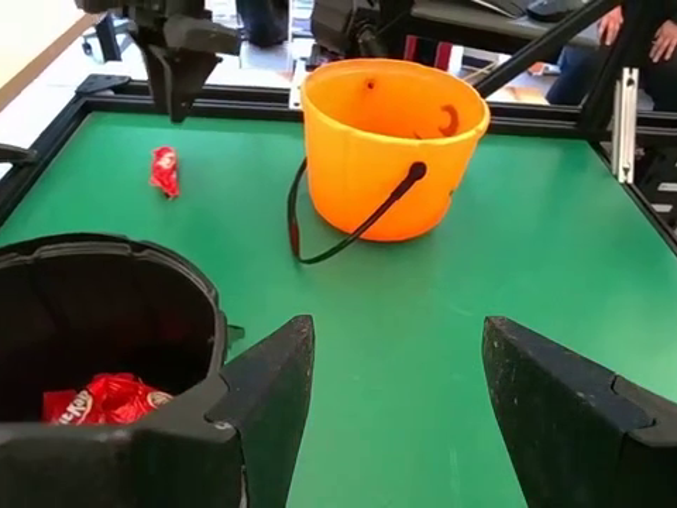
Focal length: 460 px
Estimate how far from the lens the orange bucket at (x=388, y=141) is. Use a full sentence.
=> The estimated depth of the orange bucket at (x=388, y=141) from the camera is 36.5cm.
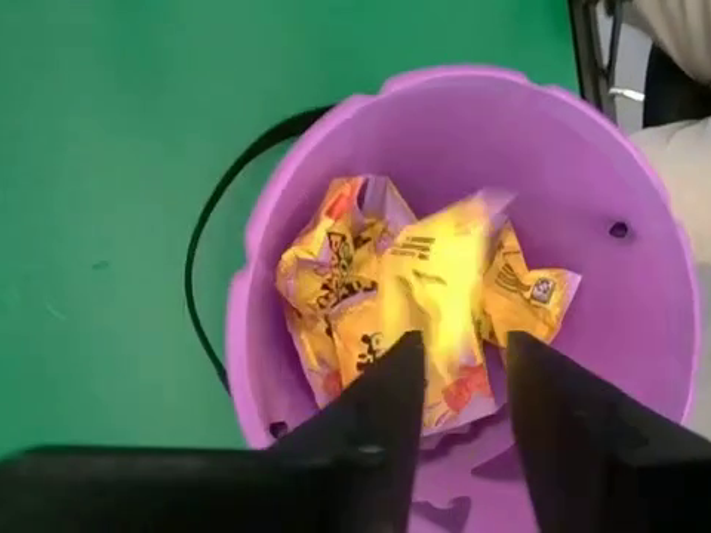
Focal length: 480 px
Estimate how far from the lens the surface at (x=166, y=430) is. Use a full sentence.
=> The estimated depth of the surface at (x=166, y=430) from the camera is 26.6cm.
